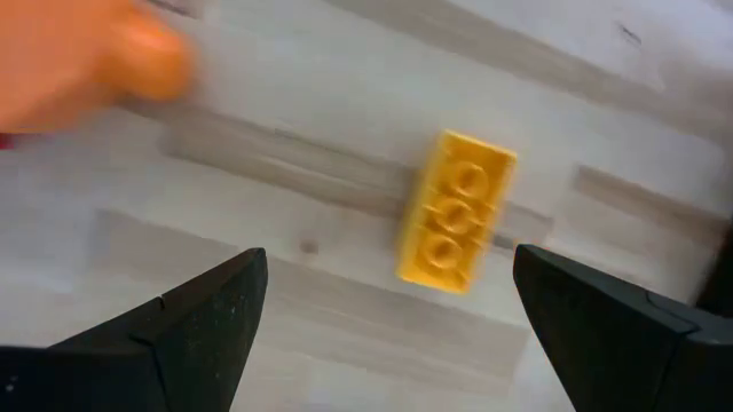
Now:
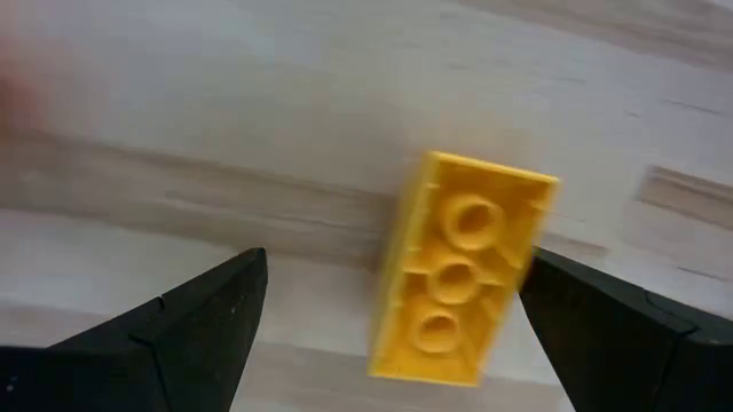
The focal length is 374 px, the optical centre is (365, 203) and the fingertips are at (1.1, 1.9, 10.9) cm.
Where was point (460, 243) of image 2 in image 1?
[461, 192]
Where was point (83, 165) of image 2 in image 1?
[220, 131]
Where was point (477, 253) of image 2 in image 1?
[471, 201]
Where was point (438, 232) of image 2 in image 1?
[447, 184]
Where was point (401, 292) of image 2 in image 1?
[421, 221]
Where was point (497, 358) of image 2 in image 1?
[480, 296]
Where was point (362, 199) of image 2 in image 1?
[394, 169]
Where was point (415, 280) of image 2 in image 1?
[430, 214]
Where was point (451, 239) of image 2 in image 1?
[456, 189]
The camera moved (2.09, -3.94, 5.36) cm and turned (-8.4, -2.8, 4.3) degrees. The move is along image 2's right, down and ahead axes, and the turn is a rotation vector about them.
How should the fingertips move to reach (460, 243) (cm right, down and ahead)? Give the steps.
Match in image 1: (461, 192)
Lens distortion: small
Corrected for the turn = (461, 192) rotated by (8.4, 2.8, -4.3) degrees = (479, 128)
Disparity in y = 128 - 243 = -115 px
Pixels from centre = 128 - 203 = -75 px
Depth = (focal length * move down - pixels from centre * move ahead) / disparity = (374 * (-3.94) - (-75) * 5.36) / (-115) = (-1473.56 - (-402)) / (-115) = -1071.56 / (-115) = 9.3 cm
Right of the camera = (x - centre x) * depth / focal length = (460 - 365) * 9.3 / 374 = 2.4 cm
Down from the camera = (y - centre y) * depth / focal length = (243 - 203) * 9.3 / 374 = 1.0 cm
Offset = (right, down, depth) - fingertips = (2.4, 1.0, 9.3) - (1.1, 1.9, 10.9) = (1.3, -0.9, -1.6) cm
Would closing now pinch that exact spot? maybe
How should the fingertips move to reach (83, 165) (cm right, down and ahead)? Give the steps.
Match in image 1: (220, 131)
Lens distortion: small
Corrected for the turn = (220, 131) rotated by (8.4, 2.8, -4.3) degrees = (229, 85)
Disparity in x = 229 - 83 = 146 px
Pixels from centre = 229 - 365 = -136 px
Depth = (focal length * move right - pixels from centre * move ahead) / disparity = (374 * 2.09 - (-136) * 5.36) / 146 = (781.66 - (-728.96)) / 146 = 1510.62 / 146 = 10.3 cm
Right of the camera = (x - centre x) * depth / focal length = (83 - 365) * 10.3 / 374 = -7.8 cm
Down from the camera = (y - centre y) * depth / focal length = (165 - 203) * 10.3 / 374 = -1.0 cm
Offset = (right, down, depth) - fingertips = (-7.8, -1.0, 10.3) - (1.1, 1.9, 10.9) = (-8.9, -2.9, -0.6) cm
Would closing now pinch that exact spot? no
